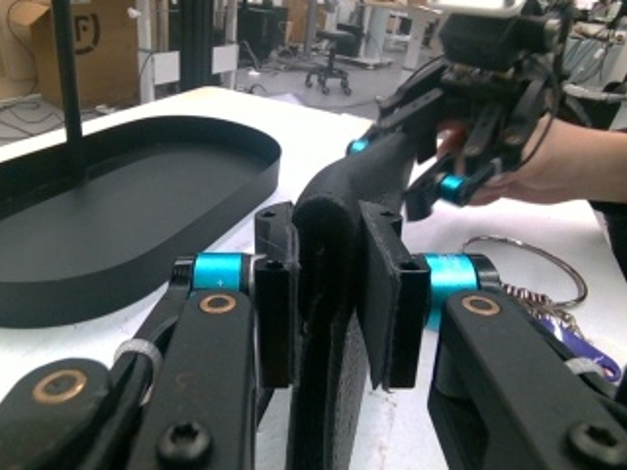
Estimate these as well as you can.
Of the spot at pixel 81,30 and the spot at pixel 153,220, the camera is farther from the spot at pixel 81,30.
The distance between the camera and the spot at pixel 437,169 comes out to 247 millimetres.
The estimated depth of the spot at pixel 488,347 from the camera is 64 millimetres.
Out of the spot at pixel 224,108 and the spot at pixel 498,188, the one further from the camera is the spot at pixel 224,108.
